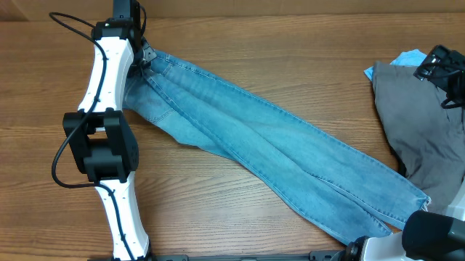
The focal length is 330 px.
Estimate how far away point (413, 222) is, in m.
0.491
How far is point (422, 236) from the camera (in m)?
0.450
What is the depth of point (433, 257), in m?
0.454
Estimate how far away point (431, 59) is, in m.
0.608
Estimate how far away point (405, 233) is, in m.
0.502
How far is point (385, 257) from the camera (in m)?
0.589
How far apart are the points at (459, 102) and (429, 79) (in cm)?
7.1
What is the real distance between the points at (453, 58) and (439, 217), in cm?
31.4
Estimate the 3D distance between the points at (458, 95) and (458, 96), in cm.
0.4
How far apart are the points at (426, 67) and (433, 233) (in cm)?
32.5
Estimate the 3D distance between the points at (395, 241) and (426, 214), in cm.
13.1
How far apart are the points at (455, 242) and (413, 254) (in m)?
0.096
